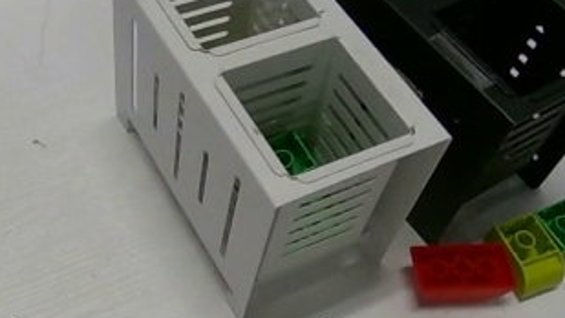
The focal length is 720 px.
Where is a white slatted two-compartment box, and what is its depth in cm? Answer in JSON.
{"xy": [289, 141], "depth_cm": 45.2}
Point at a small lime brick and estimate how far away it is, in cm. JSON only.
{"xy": [536, 260], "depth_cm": 46.1}
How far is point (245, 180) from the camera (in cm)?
35.8
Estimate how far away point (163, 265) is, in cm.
46.6
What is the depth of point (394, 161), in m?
0.359
